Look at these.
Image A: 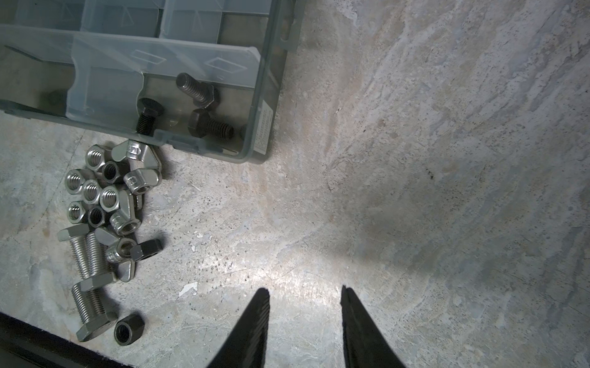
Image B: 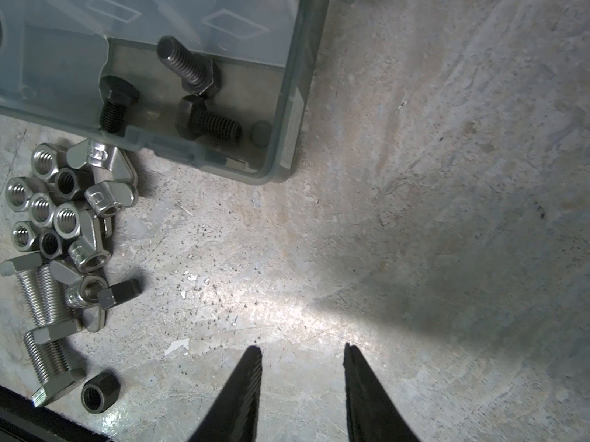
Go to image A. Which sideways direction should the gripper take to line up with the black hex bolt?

left

